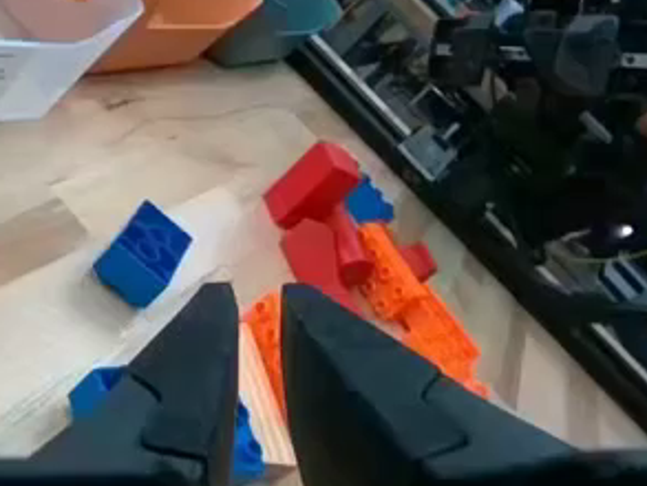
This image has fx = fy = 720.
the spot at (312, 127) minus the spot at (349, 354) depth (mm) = 589
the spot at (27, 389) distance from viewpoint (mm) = 257
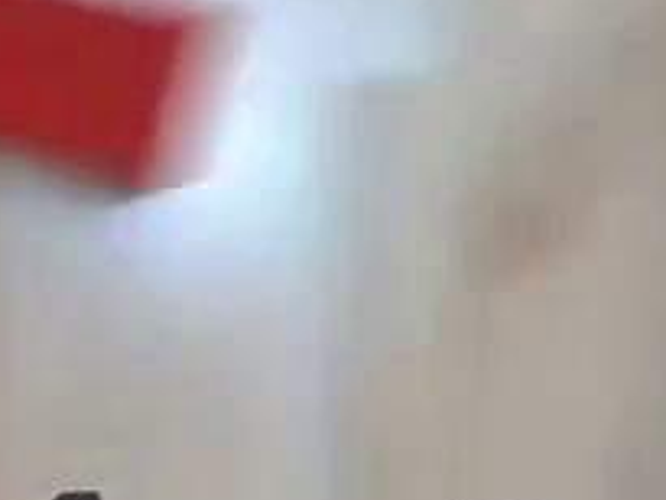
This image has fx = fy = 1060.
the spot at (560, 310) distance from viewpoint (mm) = 231
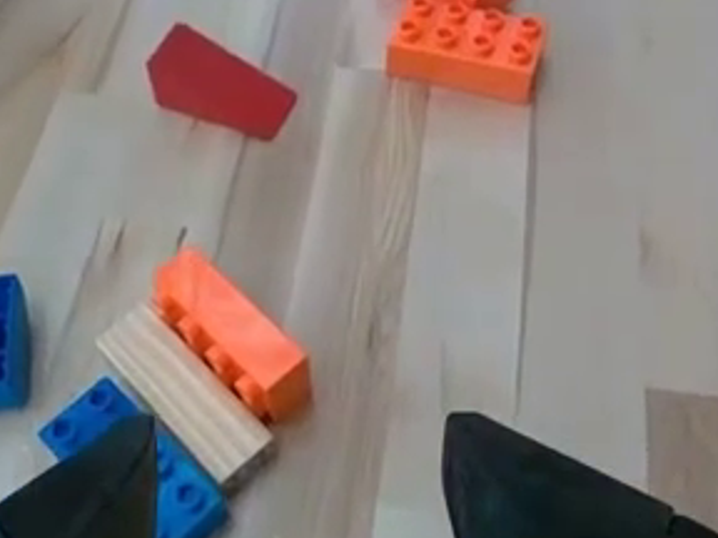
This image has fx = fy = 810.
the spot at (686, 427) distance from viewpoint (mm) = 295
